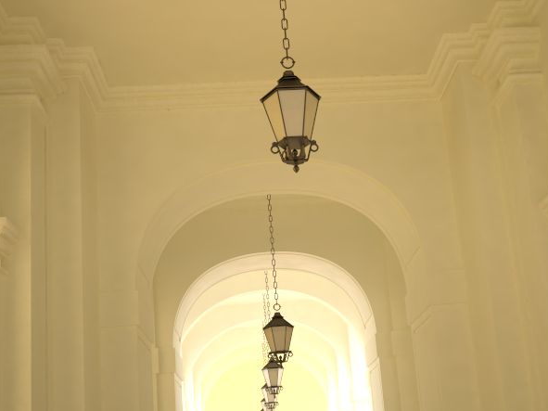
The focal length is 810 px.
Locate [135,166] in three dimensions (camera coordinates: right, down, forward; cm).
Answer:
(-172, -48, 1040)

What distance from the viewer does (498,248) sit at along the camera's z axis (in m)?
9.10

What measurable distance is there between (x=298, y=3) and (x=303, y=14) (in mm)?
234

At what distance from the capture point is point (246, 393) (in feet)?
117

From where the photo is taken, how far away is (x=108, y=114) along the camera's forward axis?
10620 millimetres

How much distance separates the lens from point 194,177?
409 inches

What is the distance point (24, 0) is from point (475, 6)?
482 centimetres

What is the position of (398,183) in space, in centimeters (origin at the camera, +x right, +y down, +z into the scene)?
(160, -28, 1041)

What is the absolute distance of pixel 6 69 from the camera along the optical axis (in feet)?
28.6

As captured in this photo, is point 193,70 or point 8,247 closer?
point 8,247

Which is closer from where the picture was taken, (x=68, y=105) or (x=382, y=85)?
(x=68, y=105)

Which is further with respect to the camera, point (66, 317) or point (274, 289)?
point (274, 289)

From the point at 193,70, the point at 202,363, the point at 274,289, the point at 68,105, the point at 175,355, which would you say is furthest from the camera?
the point at 202,363

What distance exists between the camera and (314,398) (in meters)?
35.6

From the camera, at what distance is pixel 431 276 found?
9.98m

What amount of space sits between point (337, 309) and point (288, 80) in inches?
532

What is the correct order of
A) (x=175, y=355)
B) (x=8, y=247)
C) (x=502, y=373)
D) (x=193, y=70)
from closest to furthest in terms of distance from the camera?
(x=8, y=247) → (x=502, y=373) → (x=193, y=70) → (x=175, y=355)

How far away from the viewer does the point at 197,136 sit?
1055cm

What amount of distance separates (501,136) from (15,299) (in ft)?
18.2

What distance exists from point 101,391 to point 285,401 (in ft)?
88.4

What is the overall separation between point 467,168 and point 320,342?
717 inches

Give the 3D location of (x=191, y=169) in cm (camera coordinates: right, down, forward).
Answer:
(-103, -45, 1041)

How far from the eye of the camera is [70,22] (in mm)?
9092
